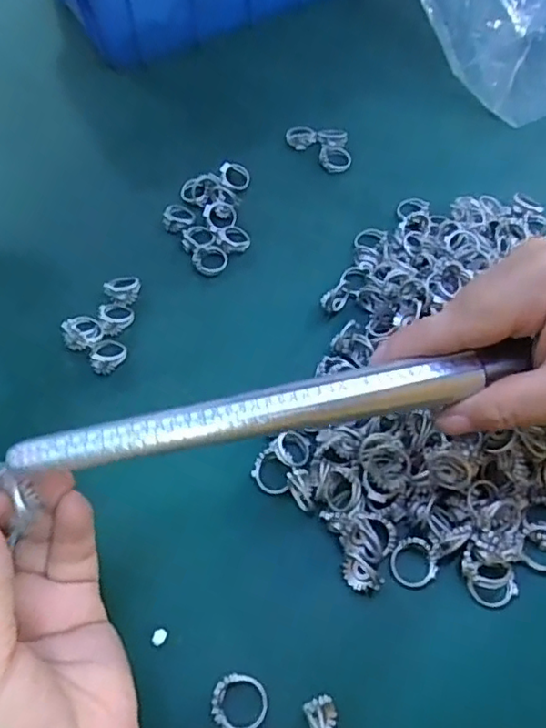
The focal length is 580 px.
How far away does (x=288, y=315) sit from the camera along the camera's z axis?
0.37m

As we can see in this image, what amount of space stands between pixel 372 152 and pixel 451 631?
0.33m

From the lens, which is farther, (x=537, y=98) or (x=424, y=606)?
(x=537, y=98)

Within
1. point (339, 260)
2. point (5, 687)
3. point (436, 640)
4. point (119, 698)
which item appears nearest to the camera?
point (5, 687)

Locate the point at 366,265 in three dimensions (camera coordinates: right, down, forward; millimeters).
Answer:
(61, -65, 374)

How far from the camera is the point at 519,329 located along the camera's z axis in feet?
0.74

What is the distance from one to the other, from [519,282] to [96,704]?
21.5 centimetres

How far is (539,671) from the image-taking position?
266mm

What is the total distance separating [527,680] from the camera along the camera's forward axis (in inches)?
10.46

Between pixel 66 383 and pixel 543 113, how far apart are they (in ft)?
1.29

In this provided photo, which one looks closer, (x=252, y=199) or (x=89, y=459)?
(x=89, y=459)

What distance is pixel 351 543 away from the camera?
11.54 inches

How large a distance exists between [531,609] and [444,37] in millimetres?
420

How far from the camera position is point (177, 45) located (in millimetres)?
493

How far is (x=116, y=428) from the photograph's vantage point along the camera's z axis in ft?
0.69

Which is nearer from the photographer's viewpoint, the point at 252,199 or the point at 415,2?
the point at 252,199

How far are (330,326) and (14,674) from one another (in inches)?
9.32

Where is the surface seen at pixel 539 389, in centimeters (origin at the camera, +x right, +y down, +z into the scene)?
(10.5, 1.0, 22.7)

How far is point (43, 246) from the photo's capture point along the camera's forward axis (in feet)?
1.36

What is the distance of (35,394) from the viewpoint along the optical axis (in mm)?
358

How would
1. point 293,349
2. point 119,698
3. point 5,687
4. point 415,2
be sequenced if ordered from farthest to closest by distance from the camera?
point 415,2 > point 293,349 > point 119,698 > point 5,687

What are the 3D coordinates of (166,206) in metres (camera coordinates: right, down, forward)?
(-0.076, -0.114, 0.417)

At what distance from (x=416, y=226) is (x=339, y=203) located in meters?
0.06
